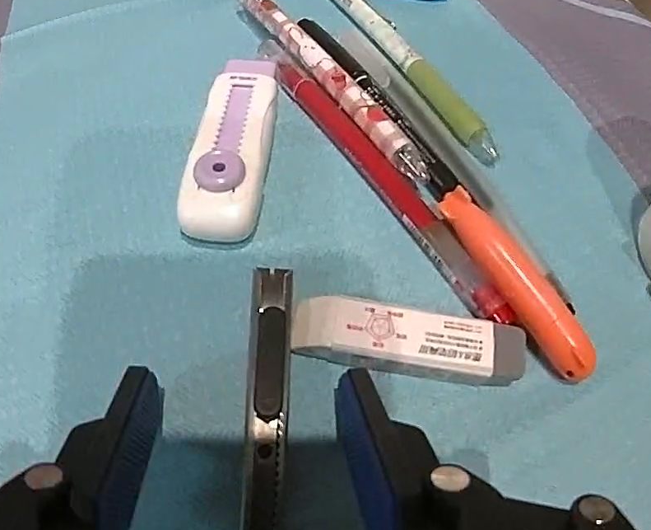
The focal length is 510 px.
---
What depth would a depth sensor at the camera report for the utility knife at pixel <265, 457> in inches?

4.5 in

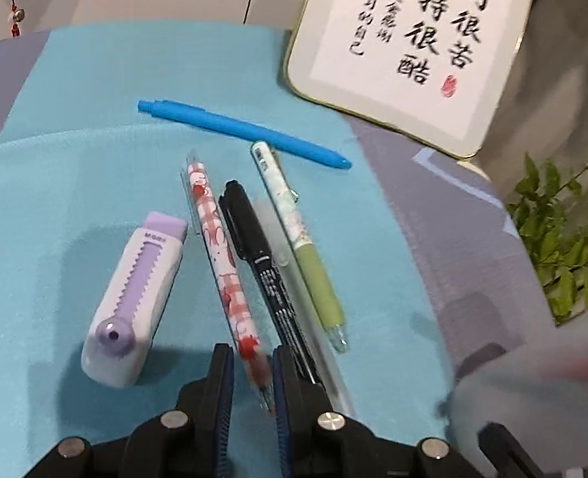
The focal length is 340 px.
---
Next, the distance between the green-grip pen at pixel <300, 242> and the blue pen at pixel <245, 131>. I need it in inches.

3.3 in

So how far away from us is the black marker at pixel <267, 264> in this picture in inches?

6.1 in

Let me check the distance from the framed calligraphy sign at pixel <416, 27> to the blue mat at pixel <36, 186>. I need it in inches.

11.4 in

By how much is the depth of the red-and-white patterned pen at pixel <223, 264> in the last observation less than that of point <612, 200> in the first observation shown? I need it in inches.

1.3 in

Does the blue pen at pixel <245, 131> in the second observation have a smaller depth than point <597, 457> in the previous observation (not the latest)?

no

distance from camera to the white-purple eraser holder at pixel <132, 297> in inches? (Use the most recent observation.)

4.7 in

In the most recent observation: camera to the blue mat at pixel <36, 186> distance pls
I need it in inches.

5.6 in

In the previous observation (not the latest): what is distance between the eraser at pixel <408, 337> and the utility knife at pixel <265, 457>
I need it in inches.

1.9 in

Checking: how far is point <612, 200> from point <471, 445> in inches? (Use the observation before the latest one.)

4.6 in

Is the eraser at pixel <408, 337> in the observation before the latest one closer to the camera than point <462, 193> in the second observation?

yes

